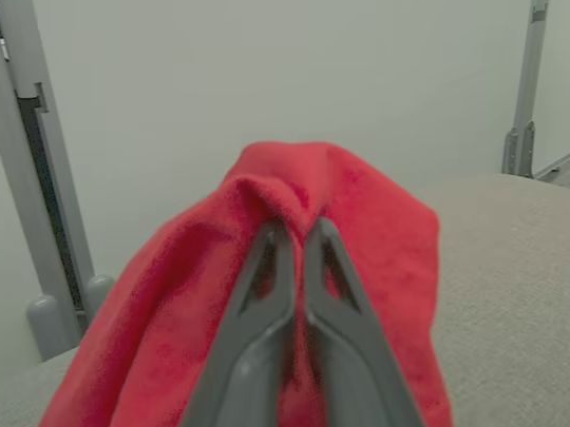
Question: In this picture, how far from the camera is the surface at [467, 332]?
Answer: Its depth is about 37.1 cm.

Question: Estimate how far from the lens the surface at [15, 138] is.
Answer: Roughly 59.1 cm from the viewpoint.

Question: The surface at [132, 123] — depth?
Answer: That's 66.1 cm.

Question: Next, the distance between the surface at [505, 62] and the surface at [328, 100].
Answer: 49.9 cm or so.

